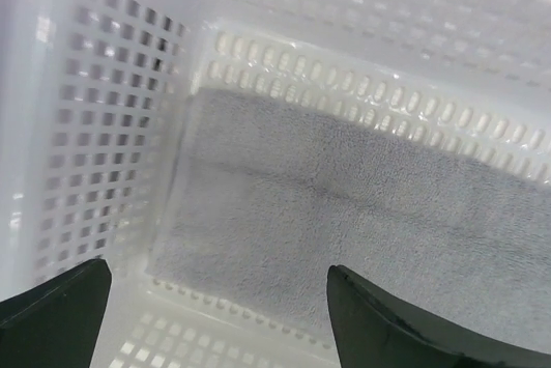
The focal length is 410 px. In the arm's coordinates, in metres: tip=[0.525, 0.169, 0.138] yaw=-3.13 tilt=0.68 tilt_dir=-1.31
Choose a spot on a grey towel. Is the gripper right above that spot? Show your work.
Grey towel: pixel (288, 192)
Going straight down, the gripper lands at: (259, 212)
Offset right in the picture: about 0.018 m
Offset up in the picture: about 0.014 m
Picture right, in the arm's axes = (cos(yaw), sin(yaw)) = (cos(-3.13), sin(-3.13)) = (-1.000, -0.012)
Picture up, in the arm's axes = (-sin(yaw), cos(yaw)) = (0.012, -1.000)
Move = offset right * picture right + offset up * picture up = 0.018 * (-1.000, -0.012) + 0.014 * (0.012, -1.000) = (-0.018, -0.014) m
New position = tip + move = (0.525, 0.169) + (-0.018, -0.014) = (0.507, 0.155) m
Distance to move = sqrt((-0.018)^2 + (-0.014)^2) = 0.023 m
Lined up (within 0.02 m)? 0.023 >= 0.02, so no
